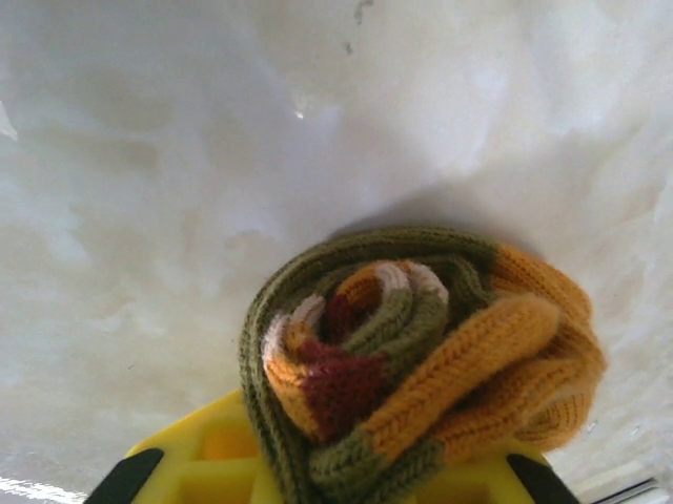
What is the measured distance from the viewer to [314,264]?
8.6cm

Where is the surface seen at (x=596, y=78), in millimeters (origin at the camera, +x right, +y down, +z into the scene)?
(56, -37, 85)

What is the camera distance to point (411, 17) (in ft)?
0.22

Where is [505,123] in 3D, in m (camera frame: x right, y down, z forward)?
(0.036, -0.027, 0.085)

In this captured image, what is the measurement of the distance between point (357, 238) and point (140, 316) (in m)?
0.05

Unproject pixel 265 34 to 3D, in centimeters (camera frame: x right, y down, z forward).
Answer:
(-1.0, -3.4, 6.2)

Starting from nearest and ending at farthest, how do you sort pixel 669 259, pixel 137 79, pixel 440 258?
1. pixel 137 79
2. pixel 440 258
3. pixel 669 259

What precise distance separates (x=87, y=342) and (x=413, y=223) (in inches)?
2.92

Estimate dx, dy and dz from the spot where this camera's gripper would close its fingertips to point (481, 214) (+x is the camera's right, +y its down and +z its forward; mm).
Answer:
(35, -44, 4)

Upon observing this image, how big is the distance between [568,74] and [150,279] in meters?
0.09

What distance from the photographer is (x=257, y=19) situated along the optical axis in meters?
0.06

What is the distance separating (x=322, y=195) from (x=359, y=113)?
0.02 meters

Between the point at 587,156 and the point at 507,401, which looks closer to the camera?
the point at 507,401

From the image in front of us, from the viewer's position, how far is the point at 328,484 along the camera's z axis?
0.06m

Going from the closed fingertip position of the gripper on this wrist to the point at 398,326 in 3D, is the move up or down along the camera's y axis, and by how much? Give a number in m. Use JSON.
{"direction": "up", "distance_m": 0.022}

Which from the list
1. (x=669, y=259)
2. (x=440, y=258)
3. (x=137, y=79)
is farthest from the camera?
(x=669, y=259)

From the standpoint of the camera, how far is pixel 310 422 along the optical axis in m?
0.06

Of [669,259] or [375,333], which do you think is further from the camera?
[669,259]

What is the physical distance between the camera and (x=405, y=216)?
9.1 cm

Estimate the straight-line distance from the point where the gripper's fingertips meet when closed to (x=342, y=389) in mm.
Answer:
33

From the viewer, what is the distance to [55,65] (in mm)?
57

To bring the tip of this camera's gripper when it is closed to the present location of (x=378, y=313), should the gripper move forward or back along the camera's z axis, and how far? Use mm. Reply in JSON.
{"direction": "back", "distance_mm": 20}

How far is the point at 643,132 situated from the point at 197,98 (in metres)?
0.10

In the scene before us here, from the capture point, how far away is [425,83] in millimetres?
75

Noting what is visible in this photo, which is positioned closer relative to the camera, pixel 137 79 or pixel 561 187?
pixel 137 79

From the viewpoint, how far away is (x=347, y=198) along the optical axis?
0.08 m

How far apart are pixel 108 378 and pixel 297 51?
80 mm
